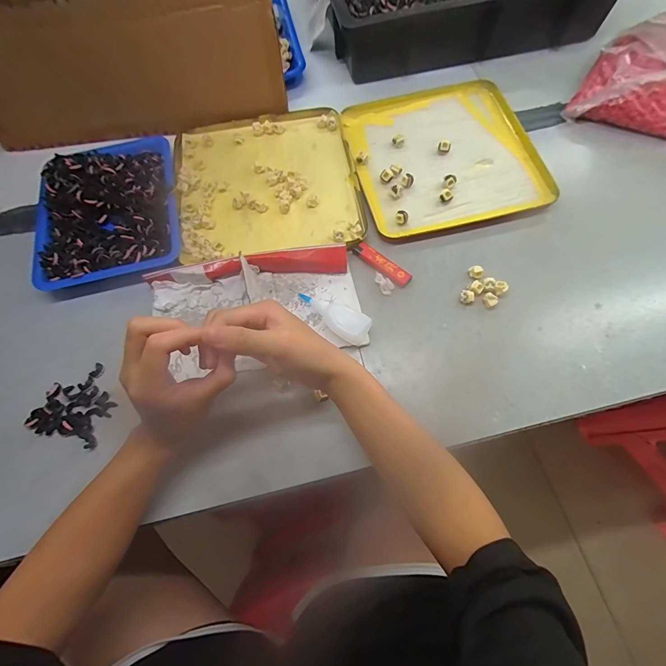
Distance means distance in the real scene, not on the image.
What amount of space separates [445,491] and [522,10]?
0.65m

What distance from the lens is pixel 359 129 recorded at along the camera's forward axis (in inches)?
19.85

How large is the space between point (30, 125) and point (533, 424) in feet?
3.30

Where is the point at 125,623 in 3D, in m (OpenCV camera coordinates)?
(-0.231, 0.323, 0.389)

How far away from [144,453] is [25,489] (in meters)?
0.16

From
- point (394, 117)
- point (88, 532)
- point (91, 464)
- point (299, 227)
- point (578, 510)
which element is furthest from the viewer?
point (578, 510)

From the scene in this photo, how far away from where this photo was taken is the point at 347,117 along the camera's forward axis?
1.670ft

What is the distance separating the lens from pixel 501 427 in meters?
0.35

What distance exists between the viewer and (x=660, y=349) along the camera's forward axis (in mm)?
380

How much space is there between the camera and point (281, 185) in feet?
1.54

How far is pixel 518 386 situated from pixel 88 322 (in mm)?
483

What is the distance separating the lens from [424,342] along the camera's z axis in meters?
0.39

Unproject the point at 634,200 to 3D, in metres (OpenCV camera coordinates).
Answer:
(0.390, -0.171, 0.453)

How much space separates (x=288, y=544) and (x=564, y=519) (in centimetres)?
92.0

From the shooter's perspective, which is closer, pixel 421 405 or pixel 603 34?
pixel 421 405

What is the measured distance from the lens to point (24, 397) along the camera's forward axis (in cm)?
37.2

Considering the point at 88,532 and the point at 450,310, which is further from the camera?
the point at 450,310

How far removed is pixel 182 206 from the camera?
0.46 meters

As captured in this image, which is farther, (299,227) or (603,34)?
(603,34)

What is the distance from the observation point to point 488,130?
1.621 feet

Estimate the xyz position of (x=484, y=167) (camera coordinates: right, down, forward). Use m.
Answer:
(0.207, -0.226, 0.477)

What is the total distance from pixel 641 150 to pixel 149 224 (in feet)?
2.19

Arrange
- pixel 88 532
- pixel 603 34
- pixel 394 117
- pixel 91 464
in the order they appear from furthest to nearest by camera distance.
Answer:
1. pixel 603 34
2. pixel 394 117
3. pixel 91 464
4. pixel 88 532
